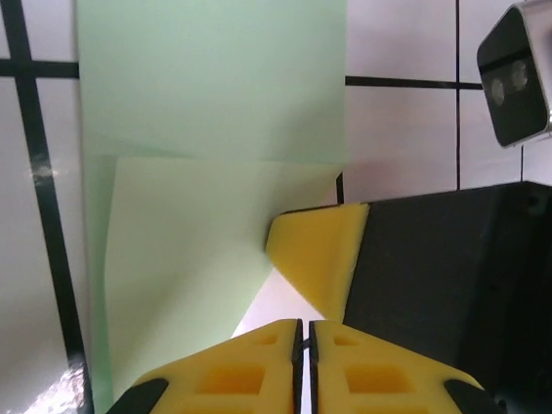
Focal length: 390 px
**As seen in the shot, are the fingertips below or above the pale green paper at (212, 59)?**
below

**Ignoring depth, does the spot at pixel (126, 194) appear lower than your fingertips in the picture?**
no

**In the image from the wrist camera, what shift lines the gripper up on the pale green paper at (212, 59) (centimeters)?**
left 2.8 / up 5.8

